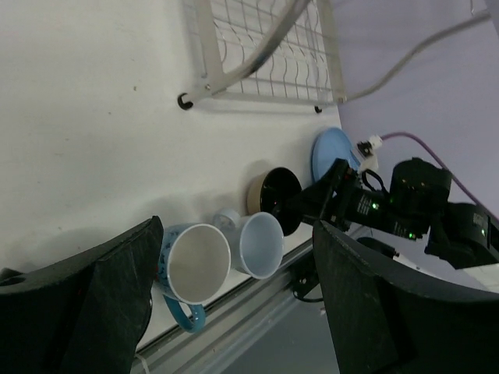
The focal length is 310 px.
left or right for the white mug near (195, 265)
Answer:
Left
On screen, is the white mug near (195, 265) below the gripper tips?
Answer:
Yes
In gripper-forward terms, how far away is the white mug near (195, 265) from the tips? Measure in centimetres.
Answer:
7.8 centimetres
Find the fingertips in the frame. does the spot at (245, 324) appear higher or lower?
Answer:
Lower
